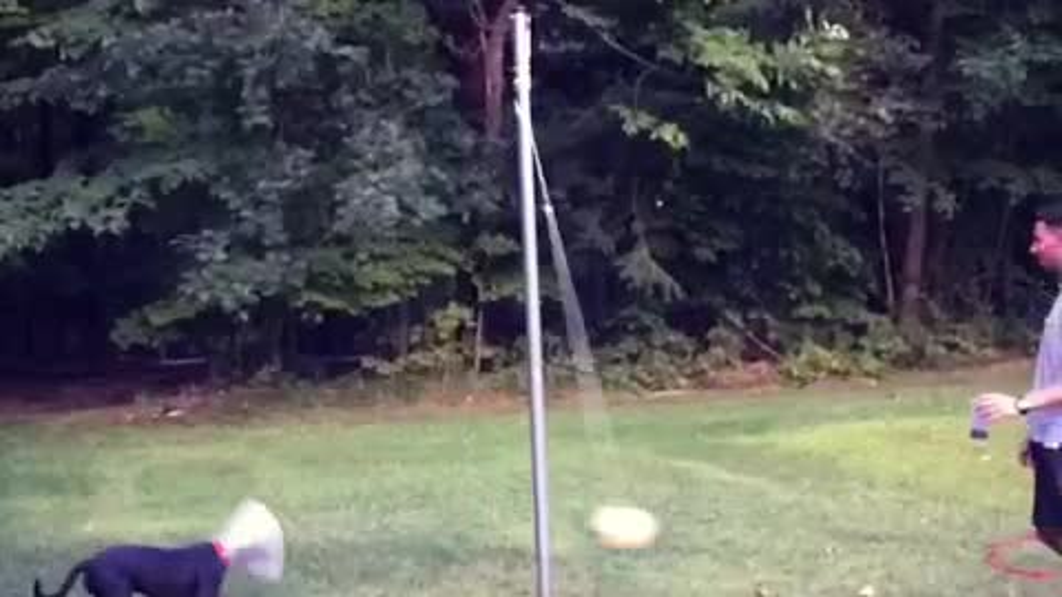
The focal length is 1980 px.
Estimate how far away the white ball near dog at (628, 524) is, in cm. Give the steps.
Endpoints: (589, 526), (659, 526)
Real size: about 28.1 cm
Apparent size = 659 - 589 = 70 px
Depth = focal length * real size / apparent size = 1980 * 28.1 / 70 = 794.8 cm
